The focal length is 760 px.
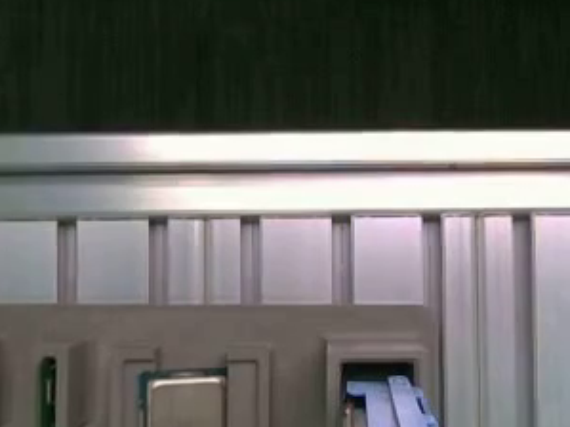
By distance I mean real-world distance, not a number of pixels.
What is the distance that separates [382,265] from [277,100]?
33.10 inches

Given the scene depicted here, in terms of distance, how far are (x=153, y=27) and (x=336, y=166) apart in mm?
898

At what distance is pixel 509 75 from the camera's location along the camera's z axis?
1.126 m

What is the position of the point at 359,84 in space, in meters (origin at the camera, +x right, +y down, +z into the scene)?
(0.114, -0.194, 1.138)

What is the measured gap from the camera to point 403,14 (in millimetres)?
1142

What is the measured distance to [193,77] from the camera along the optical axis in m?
1.154

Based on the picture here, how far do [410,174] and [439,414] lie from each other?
0.344 feet

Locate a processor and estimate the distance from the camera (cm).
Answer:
[189, 416], 31.2 cm

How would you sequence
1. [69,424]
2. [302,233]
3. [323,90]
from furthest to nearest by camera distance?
[323,90], [302,233], [69,424]

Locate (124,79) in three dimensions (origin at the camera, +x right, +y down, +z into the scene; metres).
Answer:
(-0.237, -0.201, 1.160)

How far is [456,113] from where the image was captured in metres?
1.126

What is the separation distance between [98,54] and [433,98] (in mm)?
509

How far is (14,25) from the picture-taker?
3.866 ft

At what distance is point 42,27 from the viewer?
1.175 m

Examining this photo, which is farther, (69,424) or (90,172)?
(90,172)

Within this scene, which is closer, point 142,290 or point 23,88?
point 142,290

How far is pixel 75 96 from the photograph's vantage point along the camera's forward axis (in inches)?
45.83

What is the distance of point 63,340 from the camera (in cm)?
32.5
